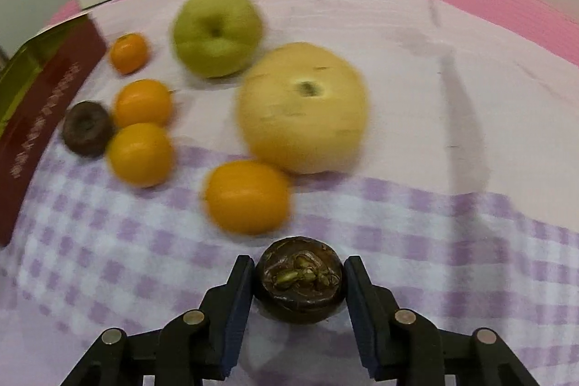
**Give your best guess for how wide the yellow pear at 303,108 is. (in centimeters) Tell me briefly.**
Maybe 6.0 cm.

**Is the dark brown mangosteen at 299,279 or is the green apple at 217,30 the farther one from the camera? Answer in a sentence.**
The green apple is the farther one.

